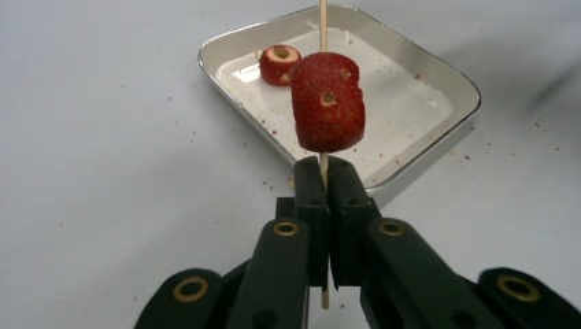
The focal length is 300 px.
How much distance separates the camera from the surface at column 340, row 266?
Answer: ~7.4 centimetres
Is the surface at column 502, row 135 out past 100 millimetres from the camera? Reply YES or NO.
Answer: YES
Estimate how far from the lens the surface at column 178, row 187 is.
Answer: ~15.3 centimetres
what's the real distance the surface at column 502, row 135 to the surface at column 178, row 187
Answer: ~21.3 centimetres
